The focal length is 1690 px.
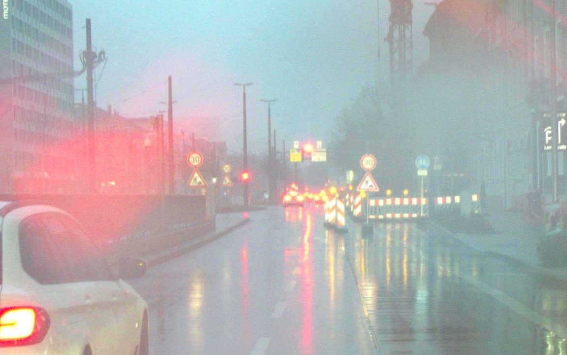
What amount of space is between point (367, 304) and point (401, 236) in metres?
14.0

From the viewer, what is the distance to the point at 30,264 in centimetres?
743

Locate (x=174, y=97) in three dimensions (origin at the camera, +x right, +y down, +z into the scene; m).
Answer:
(-4.10, -2.98, 63.69)

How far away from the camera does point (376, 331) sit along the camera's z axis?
210 feet

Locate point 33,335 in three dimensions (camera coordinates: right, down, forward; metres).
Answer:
(-1.11, 0.69, 7.47)

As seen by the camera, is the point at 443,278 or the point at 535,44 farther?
the point at 535,44

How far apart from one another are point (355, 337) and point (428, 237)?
14.2 metres

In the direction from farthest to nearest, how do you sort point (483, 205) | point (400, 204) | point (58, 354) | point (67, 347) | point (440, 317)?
point (400, 204), point (440, 317), point (483, 205), point (58, 354), point (67, 347)

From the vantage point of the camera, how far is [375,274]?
78868 millimetres

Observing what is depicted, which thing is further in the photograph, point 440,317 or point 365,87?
point 440,317

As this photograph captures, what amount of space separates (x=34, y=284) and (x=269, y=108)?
185ft

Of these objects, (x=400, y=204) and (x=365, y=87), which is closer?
(x=365, y=87)

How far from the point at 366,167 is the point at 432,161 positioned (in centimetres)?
954

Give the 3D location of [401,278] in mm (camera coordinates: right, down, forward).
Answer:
(5448, 4632, 77862)

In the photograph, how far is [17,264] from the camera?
739cm

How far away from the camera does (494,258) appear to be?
6377 cm

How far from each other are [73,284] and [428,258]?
70435 mm

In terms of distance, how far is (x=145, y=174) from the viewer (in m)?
63.7

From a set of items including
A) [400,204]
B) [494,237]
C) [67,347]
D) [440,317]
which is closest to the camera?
[67,347]

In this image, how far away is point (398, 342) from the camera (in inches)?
2513

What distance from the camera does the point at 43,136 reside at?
7.48m

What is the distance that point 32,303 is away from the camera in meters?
7.49

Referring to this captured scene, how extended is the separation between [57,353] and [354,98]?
66173 millimetres
